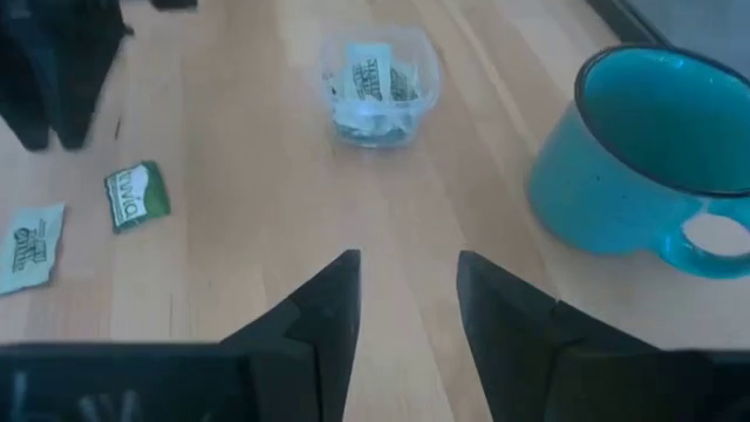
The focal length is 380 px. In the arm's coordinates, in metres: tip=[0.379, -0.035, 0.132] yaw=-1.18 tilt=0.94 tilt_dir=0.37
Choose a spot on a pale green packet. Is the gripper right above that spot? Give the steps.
Pale green packet: at (32, 236)
Where the gripper would land: (385, 367)
Gap right in the image ≈ -0.236 m
Gap up in the image ≈ 0.079 m
Image right, in the arm's axes = (cos(yaw), sin(yaw)) = (cos(-1.18), sin(-1.18)) = (0.381, -0.925)
Image up, in the arm's axes = (-sin(yaw), cos(yaw)) = (0.925, 0.381)
Move = gap right * image right + gap up * image up = -0.236 * (0.381, -0.925) + 0.079 * (0.925, 0.381) = (-0.017, 0.248) m
Target = tip + move = (0.379, -0.035) + (-0.017, 0.248) = (0.362, 0.213) m
Distance to move = sqrt((-0.017)^2 + 0.248^2) = 0.249 m
Lined up (within 0.02 m)? 0.249 >= 0.02, so no
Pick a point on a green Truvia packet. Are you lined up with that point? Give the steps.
Green Truvia packet: at (136, 192)
Where the gripper would land: (385, 367)
Gap right in the image ≈ -0.178 m
Gap up in the image ≈ 0.114 m
Image right, in the arm's axes = (cos(yaw), sin(yaw)) = (cos(-1.18), sin(-1.18)) = (0.381, -0.925)
Image up, in the arm's axes = (-sin(yaw), cos(yaw)) = (0.925, 0.381)
Move = gap right * image right + gap up * image up = -0.178 * (0.381, -0.925) + 0.114 * (0.925, 0.381) = (0.038, 0.208) m
Target = tip + move = (0.379, -0.035) + (0.038, 0.208) = (0.417, 0.173) m
Distance to move = sqrt(0.038^2 + 0.208^2) = 0.211 m
Lined up (within 0.02 m)? 0.211 >= 0.02, so no
